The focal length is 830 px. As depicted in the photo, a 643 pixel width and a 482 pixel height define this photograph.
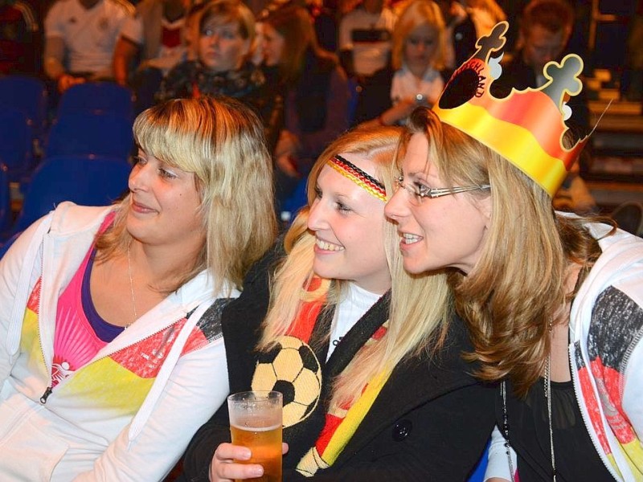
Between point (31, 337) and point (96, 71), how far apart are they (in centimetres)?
460

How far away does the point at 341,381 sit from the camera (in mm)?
2119

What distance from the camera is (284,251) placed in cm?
241

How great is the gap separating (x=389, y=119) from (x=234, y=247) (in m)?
2.71

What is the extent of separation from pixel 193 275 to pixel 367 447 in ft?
2.40

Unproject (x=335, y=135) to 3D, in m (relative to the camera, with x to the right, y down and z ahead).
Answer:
(0.09, -0.65, 5.11)

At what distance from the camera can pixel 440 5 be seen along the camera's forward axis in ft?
21.0

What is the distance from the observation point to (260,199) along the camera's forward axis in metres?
2.43

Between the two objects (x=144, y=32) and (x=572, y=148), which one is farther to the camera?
(x=144, y=32)

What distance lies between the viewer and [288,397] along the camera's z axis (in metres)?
2.15

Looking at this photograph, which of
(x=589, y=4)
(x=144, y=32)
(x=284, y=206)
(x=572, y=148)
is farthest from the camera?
(x=589, y=4)

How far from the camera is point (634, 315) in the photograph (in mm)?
1700

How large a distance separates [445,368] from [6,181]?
2822 millimetres

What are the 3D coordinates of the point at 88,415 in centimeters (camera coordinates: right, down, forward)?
(-65, 49, 232)

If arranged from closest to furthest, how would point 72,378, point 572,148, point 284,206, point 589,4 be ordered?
1. point 572,148
2. point 72,378
3. point 284,206
4. point 589,4

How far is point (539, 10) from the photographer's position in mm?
4777

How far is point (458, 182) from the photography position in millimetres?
1851

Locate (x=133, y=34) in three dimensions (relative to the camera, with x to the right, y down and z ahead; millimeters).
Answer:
(-1438, -1579, 6320)

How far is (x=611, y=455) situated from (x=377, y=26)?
5336mm

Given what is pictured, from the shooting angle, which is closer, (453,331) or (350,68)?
(453,331)

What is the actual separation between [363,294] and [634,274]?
757 millimetres

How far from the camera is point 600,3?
324 inches

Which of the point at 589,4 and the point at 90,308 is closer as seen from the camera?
the point at 90,308
